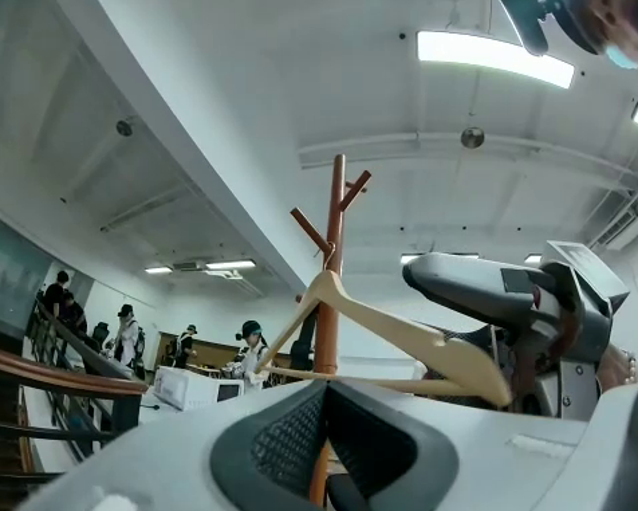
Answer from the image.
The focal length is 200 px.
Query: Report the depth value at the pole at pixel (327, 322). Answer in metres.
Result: 0.27
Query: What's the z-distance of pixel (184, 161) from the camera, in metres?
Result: 0.99
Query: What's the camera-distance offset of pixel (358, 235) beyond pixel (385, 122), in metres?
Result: 1.53
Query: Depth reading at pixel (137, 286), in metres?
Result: 4.51
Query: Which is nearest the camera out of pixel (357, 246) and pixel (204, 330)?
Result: pixel (357, 246)
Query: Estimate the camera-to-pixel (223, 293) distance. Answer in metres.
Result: 4.90
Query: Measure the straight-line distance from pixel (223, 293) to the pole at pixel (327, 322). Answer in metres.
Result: 5.33
